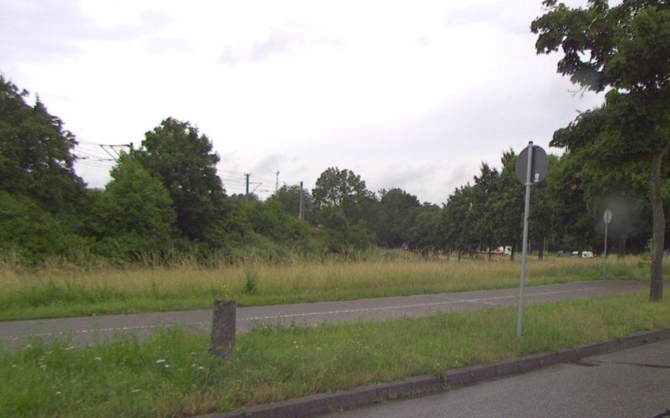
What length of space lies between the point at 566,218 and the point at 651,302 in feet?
114

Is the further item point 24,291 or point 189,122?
point 189,122

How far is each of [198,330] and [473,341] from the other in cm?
361

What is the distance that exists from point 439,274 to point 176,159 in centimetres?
2988

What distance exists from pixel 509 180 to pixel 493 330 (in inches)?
2425

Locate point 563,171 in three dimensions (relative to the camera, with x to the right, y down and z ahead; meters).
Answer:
(17.56, -2.83, 46.05)

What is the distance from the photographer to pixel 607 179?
32.4 m

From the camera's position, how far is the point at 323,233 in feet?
246

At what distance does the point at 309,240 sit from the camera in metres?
69.3

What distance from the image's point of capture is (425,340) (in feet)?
26.8

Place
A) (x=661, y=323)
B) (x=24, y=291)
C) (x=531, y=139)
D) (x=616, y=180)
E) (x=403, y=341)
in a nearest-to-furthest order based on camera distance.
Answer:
(x=403, y=341)
(x=531, y=139)
(x=661, y=323)
(x=24, y=291)
(x=616, y=180)

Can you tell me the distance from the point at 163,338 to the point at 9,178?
1353 inches

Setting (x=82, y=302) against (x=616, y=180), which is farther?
(x=616, y=180)

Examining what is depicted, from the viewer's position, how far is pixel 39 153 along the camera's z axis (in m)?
36.7

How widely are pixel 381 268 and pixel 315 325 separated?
8208 mm

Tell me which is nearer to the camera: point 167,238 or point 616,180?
point 616,180

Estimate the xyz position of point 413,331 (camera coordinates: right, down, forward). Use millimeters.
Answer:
(1169, 1763, 8944)

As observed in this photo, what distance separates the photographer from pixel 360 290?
598 inches

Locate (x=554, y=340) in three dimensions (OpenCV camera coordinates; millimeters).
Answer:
(3283, 1881, 8822)

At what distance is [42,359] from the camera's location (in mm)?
6145

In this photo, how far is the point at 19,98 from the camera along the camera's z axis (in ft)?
124

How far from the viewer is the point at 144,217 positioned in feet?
130

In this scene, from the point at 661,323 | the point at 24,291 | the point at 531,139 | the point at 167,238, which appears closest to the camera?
the point at 531,139
